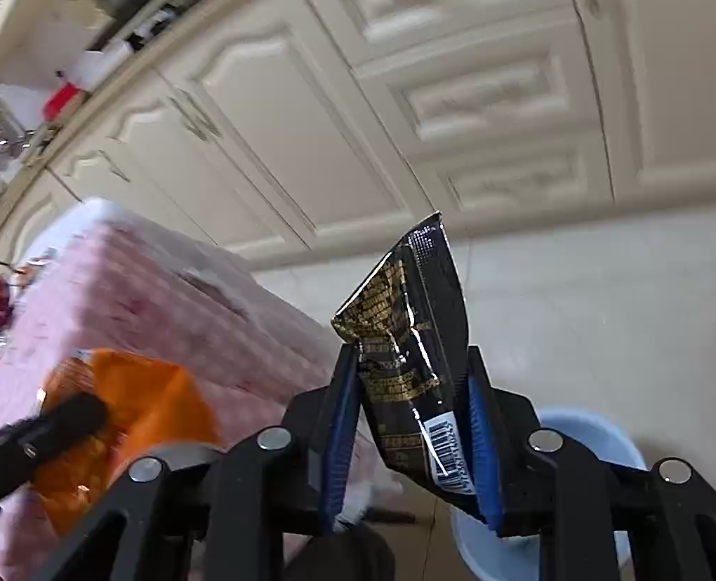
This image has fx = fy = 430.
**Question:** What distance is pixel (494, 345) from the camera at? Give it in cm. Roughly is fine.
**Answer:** Approx. 88 cm

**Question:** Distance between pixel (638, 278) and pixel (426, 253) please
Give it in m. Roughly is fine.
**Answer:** Approx. 0.86 m

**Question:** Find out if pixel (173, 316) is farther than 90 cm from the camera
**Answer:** Nope

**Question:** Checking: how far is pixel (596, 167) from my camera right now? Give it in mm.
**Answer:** Approx. 741 mm

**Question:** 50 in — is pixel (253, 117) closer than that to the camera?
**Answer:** Yep

